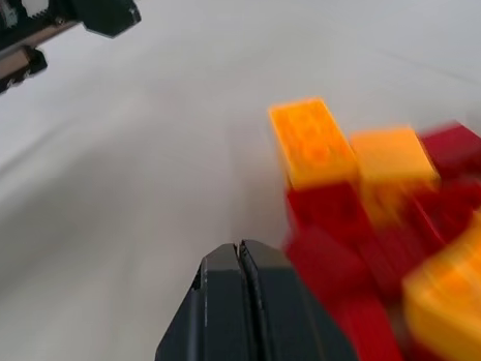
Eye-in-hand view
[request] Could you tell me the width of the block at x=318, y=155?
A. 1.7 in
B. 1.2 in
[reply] B
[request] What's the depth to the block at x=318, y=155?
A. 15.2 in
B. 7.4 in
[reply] B
